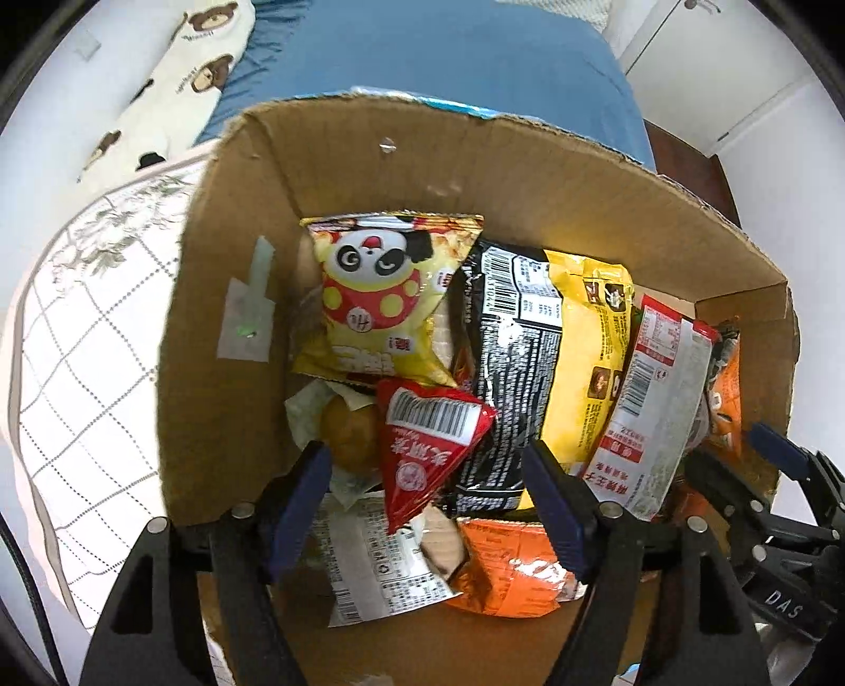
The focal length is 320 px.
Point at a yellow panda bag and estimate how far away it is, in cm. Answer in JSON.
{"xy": [388, 267], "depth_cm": 13.5}
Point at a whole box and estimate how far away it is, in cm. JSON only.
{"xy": [544, 187], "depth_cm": 11.4}
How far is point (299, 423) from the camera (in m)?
0.155
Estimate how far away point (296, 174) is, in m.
0.111
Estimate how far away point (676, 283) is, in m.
0.183
